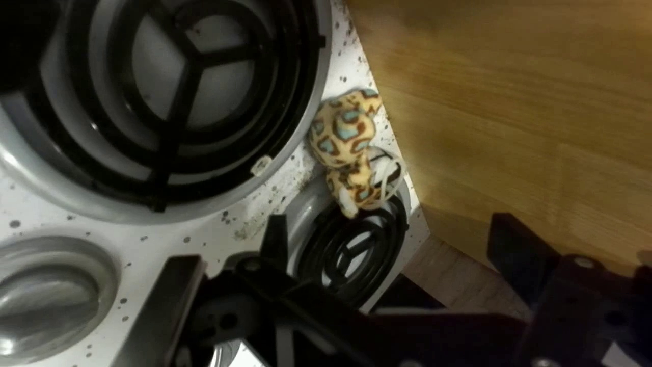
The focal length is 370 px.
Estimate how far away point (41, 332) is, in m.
0.140
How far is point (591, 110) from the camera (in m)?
0.128
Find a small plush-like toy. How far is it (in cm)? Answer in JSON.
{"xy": [343, 128], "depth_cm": 16.2}
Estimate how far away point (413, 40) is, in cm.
16.0
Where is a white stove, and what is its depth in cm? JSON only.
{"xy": [141, 238], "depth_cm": 15.8}
